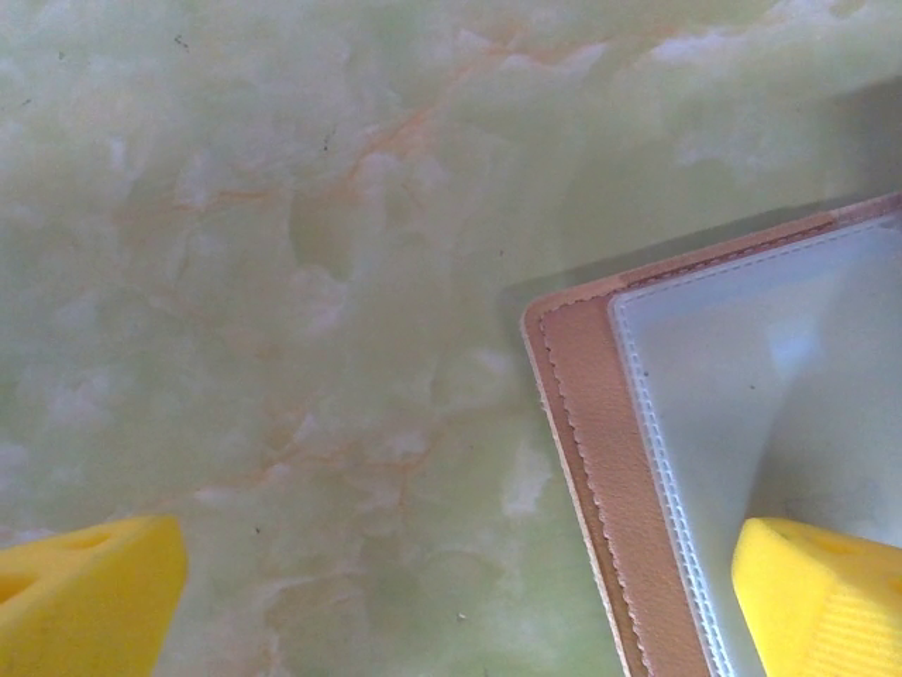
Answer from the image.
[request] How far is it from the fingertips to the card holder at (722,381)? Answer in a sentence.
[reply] The card holder at (722,381) is located 54 millimetres from the end effector's fingertips.
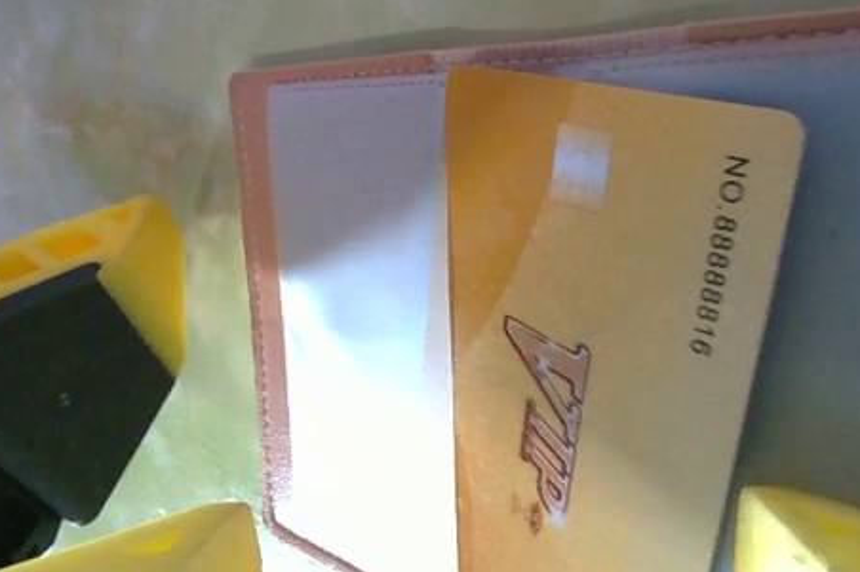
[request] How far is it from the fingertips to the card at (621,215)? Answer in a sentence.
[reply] The card at (621,215) is located 44 millimetres from the end effector's fingertips.
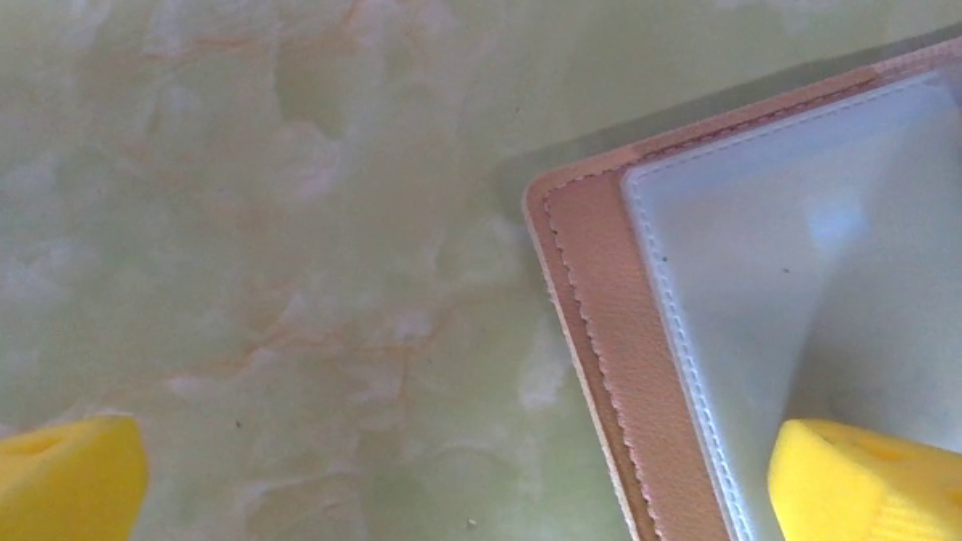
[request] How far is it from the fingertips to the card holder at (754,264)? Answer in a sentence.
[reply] The card holder at (754,264) is located 55 millimetres from the end effector's fingertips.
